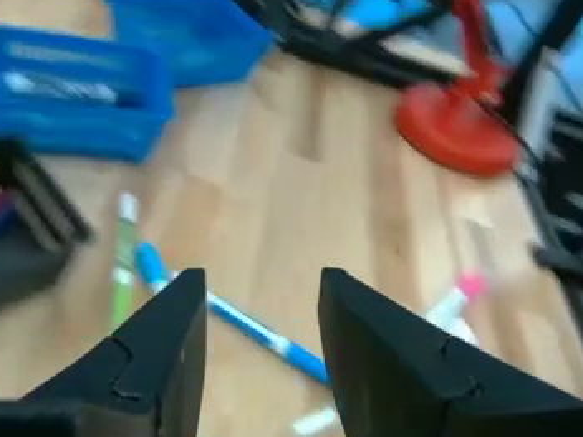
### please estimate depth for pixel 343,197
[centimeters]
~50.9 cm.

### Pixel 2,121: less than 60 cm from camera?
Yep.

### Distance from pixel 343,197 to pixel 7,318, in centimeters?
~30.9 cm.

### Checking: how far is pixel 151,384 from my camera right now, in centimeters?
~6.1 cm.

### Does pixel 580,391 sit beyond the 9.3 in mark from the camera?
Yep.

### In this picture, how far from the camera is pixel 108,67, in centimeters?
~47.1 cm.

